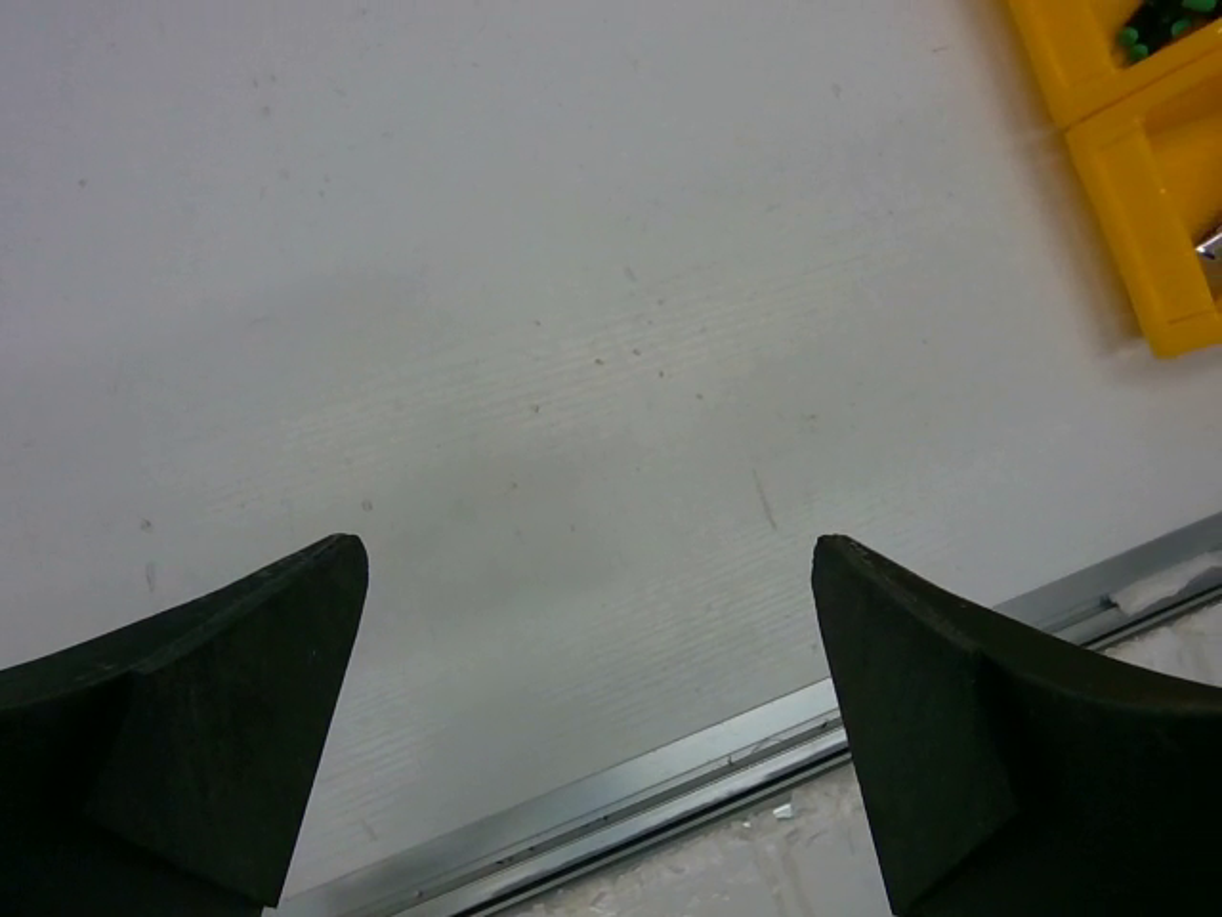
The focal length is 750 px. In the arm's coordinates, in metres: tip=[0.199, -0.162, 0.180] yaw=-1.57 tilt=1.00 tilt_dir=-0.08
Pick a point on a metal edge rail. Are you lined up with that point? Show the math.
Metal edge rail: pixel (764, 747)
Going straight down, the gripper lands at: (556, 552)
Error right in the picture ≈ 0.095 m
Error up in the picture ≈ -0.089 m
Picture right, in the arm's axes = (cos(yaw), sin(yaw)) = (cos(-1.57), sin(-1.57)) = (0.001, -1.000)
Picture up, in the arm's axes = (-sin(yaw), cos(yaw)) = (1.000, 0.001)
Move = error right * picture right + error up * picture up = 0.095 * (0.001, -1.000) + (-0.089) * (1.000, 0.001) = (-0.089, -0.095) m
Goal = tip + move = (0.199, -0.162) + (-0.089, -0.095) = (0.110, -0.257) m
Length of the move = sqrt((-0.089)^2 + (-0.095)^2) = 0.130 m
Lined up (within 0.02 m)? 0.130 >= 0.02, so no
